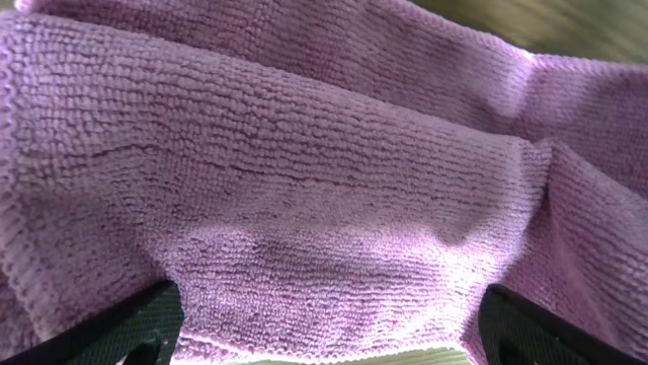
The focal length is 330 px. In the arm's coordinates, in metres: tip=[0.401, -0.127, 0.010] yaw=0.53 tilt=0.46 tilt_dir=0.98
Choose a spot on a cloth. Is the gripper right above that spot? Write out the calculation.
Cloth: pixel (325, 158)
Going straight down, the gripper lands at: (319, 295)
Error right in the image: about 0.001 m
Error up in the image: about 0.041 m
Image right, in the arm's axes = (cos(yaw), sin(yaw)) = (cos(0.53), sin(0.53)) = (0.863, 0.506)
Image up, in the arm's axes = (-sin(yaw), cos(yaw)) = (-0.506, 0.863)
Move = error right * image right + error up * image up = 0.001 * (0.863, 0.506) + 0.041 * (-0.506, 0.863) = (-0.020, 0.036) m
Target = tip + move = (0.401, -0.127) + (-0.020, 0.036) = (0.381, -0.091) m
Distance to move = sqrt((-0.020)^2 + 0.036^2) = 0.041 m
Lined up (within 0.02 m)? 0.041 >= 0.02, so no
